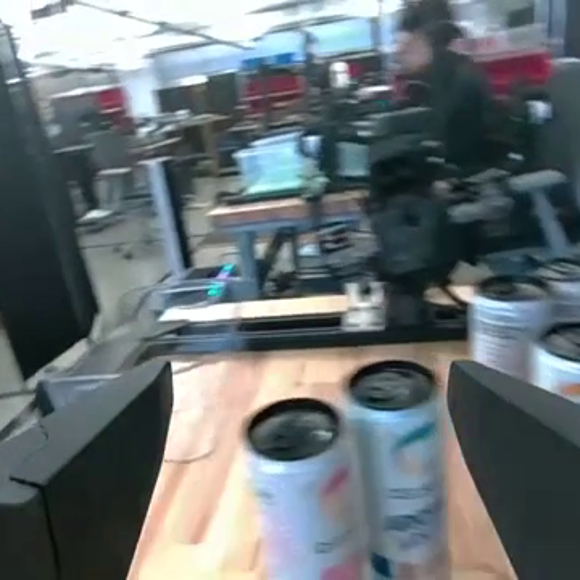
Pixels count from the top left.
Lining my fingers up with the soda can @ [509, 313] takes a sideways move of 167 millimetres to the right.
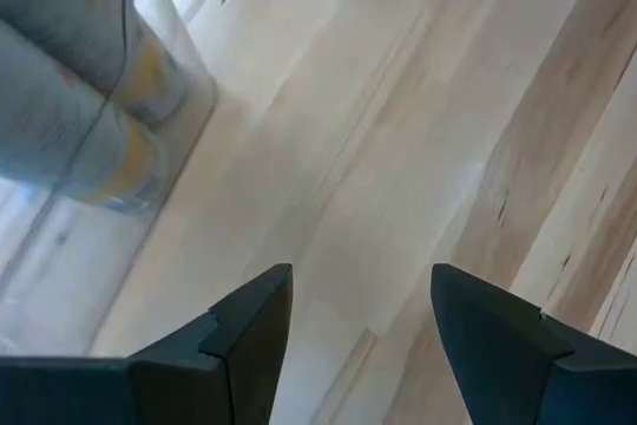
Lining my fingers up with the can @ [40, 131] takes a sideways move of 127 millimetres to the left.
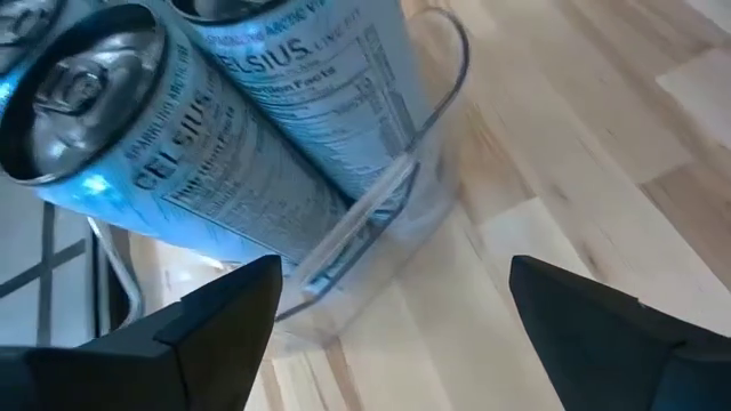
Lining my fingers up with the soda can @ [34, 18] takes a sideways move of 105 millimetres to the left.
